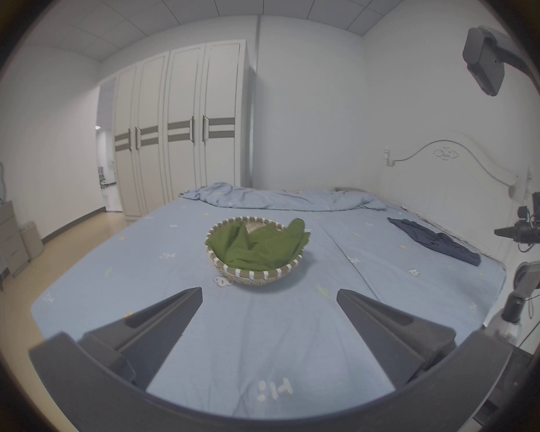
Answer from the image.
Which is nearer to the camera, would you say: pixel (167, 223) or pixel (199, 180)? Pixel (167, 223).
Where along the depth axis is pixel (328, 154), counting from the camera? 1.82 metres.
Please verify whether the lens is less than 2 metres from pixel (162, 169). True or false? True.
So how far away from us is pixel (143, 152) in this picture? 1.23 metres.
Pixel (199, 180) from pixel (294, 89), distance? 1.59 metres.
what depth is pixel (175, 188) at 1.41 metres.
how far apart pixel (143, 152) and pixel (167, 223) 1.27 metres.
